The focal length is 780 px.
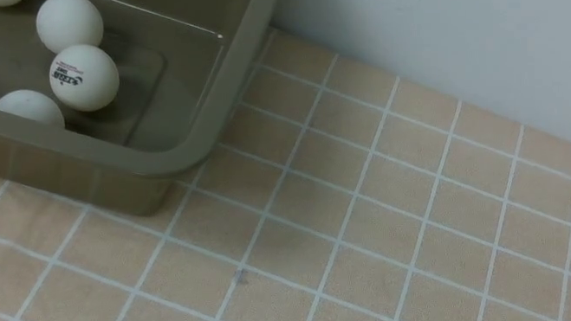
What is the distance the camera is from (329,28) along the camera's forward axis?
1.861 ft

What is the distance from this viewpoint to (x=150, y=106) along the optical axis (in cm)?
50.7

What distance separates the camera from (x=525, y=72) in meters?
0.53

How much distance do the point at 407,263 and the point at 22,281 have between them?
0.22 m

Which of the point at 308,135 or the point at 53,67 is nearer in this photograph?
the point at 53,67

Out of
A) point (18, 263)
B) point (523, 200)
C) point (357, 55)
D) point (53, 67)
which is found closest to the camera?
point (18, 263)

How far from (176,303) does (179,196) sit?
0.236ft

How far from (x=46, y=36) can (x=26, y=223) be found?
0.408 feet

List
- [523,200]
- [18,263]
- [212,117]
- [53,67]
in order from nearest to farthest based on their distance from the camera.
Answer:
[212,117] < [18,263] < [53,67] < [523,200]

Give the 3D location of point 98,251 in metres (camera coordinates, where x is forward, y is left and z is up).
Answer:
(0.444, 0.105, -0.051)

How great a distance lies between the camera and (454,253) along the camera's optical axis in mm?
481

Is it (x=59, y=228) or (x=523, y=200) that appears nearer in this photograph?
(x=59, y=228)

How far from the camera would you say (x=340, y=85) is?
0.56 metres

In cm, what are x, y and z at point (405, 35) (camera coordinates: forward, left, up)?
(54.8, -8.3, 8.6)

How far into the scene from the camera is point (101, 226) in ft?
1.49

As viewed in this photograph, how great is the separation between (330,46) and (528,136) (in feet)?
0.51

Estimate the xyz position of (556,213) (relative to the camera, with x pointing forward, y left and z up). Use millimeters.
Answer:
(514, -181, -35)

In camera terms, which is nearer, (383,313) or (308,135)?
(383,313)

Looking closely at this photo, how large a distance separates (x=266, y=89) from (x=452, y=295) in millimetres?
189

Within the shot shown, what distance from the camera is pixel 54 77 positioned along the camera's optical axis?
1.540 ft

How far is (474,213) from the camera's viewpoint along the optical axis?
504mm

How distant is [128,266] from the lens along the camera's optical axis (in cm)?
44.1

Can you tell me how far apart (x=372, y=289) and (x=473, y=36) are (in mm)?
189
